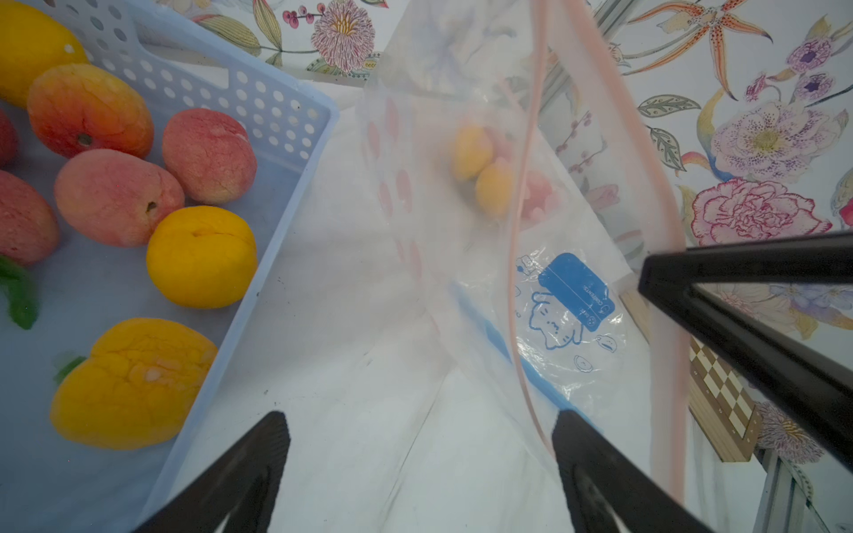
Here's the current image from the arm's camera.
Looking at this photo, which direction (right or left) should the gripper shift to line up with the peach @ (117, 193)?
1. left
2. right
1
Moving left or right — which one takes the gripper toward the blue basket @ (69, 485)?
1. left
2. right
1
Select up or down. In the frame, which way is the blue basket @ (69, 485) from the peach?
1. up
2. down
2
